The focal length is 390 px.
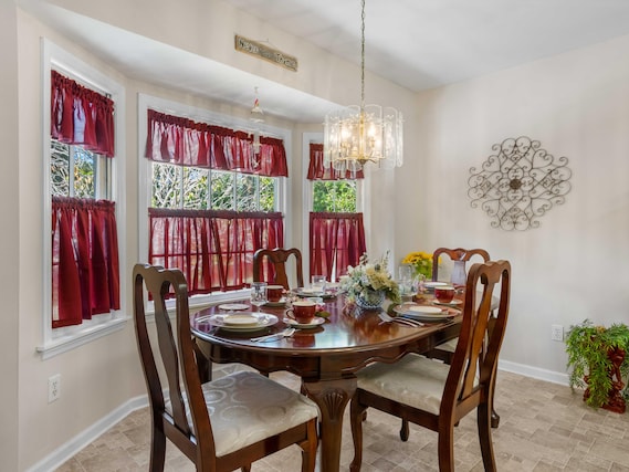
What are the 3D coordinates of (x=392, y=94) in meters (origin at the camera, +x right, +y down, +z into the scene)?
(0.78, -1.41, 3.93)

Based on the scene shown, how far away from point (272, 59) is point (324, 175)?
4.17 ft

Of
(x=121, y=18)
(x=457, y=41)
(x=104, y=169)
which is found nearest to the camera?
(x=121, y=18)

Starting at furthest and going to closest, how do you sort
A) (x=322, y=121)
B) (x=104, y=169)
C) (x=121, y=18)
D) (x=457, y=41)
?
(x=322, y=121), (x=457, y=41), (x=104, y=169), (x=121, y=18)

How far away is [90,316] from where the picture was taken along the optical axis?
2.31 metres

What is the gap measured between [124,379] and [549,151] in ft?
12.3

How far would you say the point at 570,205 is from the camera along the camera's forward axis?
3.28 m

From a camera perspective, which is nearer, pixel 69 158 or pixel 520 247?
pixel 69 158

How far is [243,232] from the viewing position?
133 inches

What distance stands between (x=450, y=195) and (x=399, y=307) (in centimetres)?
221

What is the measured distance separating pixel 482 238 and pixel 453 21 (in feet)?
6.30

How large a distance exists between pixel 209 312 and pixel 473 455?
65.8 inches

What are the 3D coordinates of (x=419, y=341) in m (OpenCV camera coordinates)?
(0.48, 0.48, 1.81)

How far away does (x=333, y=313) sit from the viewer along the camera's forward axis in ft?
6.91

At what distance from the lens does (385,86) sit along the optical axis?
3.82 meters

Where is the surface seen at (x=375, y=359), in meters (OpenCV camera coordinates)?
(0.25, 0.51, 1.61)

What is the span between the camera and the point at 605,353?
108 inches

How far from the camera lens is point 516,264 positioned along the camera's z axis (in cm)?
358

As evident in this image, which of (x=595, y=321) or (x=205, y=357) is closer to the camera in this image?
(x=205, y=357)

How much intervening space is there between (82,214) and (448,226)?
323cm

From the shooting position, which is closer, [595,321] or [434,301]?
[434,301]

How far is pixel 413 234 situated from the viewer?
4238 millimetres

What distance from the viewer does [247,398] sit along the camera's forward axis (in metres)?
1.65
